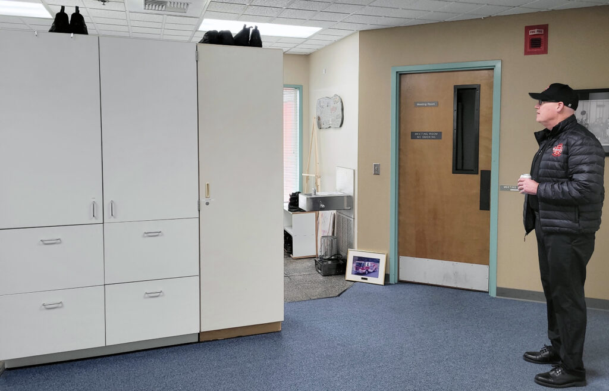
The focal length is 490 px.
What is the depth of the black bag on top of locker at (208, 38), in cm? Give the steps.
Edges: (198, 41), (219, 41)
True size ≈ 13.9 cm
Apparent size = 219 − 198 = 21 px
Depth = focal length × true size / apparent size = 490 × 13.9 / 21 = 324.3 cm
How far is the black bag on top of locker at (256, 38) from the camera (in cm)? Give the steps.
Edges: (255, 25), (254, 47)
True size ≈ 14.9 cm
Apparent size = √((255 − 254)² + (47 − 25)²) = 22 px
Depth = focal length × true size / apparent size = 490 × 14.9 / 22 = 331.9 cm
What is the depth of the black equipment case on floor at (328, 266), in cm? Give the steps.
Edges: (315, 267), (345, 266)
True size ≈ 32.0 cm
Apparent size = √((345 − 315)² + (267 − 266)²) = 30 px
Depth = focal length × true size / apparent size = 490 × 32.0 / 30 = 522.7 cm
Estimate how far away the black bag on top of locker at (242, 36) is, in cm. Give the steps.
Edges: (243, 25), (243, 46)
True size ≈ 14.7 cm
Apparent size = 46 − 25 = 21 px
Depth = focal length × true size / apparent size = 490 × 14.7 / 21 = 343.0 cm
